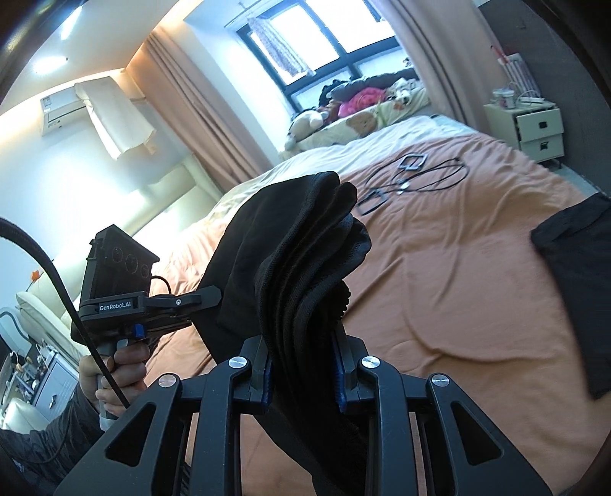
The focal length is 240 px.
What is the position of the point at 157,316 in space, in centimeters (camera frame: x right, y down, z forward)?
(-10.7, 3.9, 15.3)

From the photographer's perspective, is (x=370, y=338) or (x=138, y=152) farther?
(x=138, y=152)

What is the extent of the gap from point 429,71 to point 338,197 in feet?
5.144

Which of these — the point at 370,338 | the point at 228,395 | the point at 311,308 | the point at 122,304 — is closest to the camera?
the point at 228,395

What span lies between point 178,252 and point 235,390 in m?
1.139

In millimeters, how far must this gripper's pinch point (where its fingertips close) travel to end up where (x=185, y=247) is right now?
1096

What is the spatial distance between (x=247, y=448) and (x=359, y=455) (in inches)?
9.58

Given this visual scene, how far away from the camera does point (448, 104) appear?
3.439ft

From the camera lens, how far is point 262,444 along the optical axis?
0.254 meters

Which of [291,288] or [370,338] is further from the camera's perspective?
[370,338]

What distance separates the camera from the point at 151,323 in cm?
15.5

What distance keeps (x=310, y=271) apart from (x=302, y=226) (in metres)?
0.018

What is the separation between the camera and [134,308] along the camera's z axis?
0.442ft

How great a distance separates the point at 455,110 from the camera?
105.4cm

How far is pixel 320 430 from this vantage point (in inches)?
3.77

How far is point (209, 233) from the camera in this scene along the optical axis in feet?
3.595

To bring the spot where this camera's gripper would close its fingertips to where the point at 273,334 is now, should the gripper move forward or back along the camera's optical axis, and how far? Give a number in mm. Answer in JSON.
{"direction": "back", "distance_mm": 37}

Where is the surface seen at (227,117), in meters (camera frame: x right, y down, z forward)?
(-0.559, -1.047, 1.475)

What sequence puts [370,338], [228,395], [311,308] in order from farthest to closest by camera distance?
[370,338] > [311,308] > [228,395]

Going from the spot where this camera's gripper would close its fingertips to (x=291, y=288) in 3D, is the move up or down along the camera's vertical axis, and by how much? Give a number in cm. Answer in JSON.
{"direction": "up", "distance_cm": 2.7}

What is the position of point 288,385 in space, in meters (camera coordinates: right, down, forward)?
(-0.006, 0.051, 0.091)

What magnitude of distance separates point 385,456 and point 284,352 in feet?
0.182

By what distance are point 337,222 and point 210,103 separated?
72.52 inches

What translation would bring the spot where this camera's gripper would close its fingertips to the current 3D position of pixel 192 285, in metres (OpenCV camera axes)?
(-0.416, 0.048, 0.709)

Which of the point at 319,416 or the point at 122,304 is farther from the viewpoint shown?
the point at 122,304

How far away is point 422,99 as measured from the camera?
118.0cm

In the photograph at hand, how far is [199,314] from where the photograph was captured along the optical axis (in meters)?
0.163
